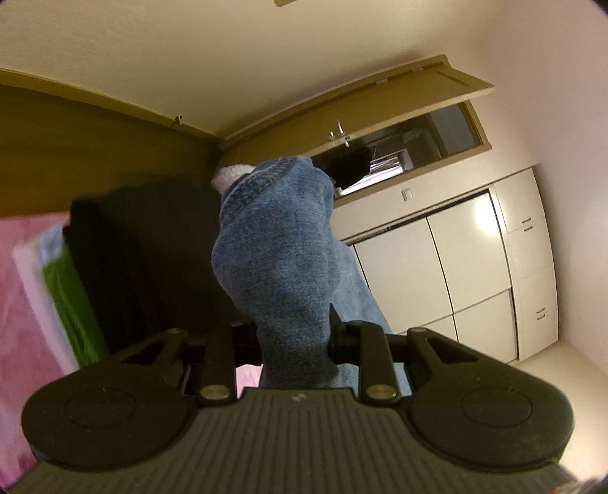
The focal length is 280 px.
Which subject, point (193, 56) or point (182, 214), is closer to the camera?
point (182, 214)

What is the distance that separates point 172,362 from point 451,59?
264.6 cm

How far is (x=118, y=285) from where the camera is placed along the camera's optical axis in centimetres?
27.0

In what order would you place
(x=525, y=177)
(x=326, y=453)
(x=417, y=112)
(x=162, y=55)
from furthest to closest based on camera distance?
(x=525, y=177)
(x=417, y=112)
(x=162, y=55)
(x=326, y=453)

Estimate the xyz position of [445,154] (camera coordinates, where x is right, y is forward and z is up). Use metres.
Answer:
(1.198, 2.122, 0.766)

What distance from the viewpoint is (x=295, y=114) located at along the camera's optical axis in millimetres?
2094

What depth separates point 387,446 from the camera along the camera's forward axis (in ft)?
0.14

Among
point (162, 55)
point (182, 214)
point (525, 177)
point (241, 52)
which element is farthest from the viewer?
point (525, 177)

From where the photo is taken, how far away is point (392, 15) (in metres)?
1.20

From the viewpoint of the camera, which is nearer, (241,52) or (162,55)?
(162,55)

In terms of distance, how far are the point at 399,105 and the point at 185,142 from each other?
1514 millimetres

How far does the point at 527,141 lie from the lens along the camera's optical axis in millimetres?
1775

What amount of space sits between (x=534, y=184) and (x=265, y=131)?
2.35 metres

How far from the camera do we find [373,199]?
223.2 centimetres

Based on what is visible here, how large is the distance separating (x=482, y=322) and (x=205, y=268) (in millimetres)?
2581

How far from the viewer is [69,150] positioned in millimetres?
949

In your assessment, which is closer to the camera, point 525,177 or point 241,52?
point 241,52

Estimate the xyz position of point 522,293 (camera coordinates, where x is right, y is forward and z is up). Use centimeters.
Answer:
(198.6, 201.1, -44.2)

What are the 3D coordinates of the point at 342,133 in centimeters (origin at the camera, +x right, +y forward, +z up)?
(25.2, 171.4, 70.9)

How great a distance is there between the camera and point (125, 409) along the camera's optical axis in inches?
1.89

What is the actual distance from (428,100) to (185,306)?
70.23 inches

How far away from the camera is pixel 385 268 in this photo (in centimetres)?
226.7

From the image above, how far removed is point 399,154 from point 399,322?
4.712 feet
